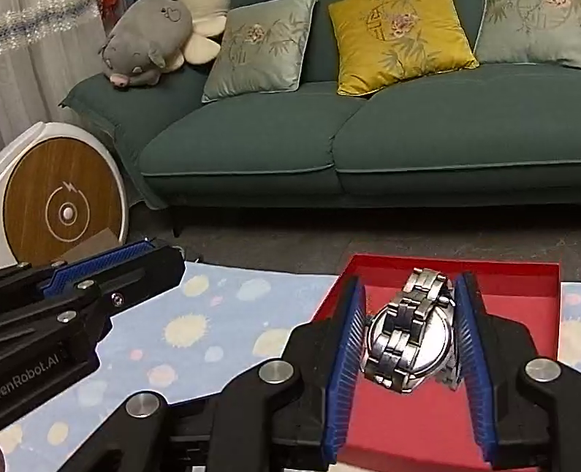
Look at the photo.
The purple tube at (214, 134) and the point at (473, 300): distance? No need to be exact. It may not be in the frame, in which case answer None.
None
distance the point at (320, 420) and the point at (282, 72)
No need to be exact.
1.45 m
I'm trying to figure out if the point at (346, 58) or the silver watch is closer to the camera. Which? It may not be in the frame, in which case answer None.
The silver watch
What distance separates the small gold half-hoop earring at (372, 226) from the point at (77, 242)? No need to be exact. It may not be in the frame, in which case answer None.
None
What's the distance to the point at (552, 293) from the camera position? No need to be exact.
0.42 m
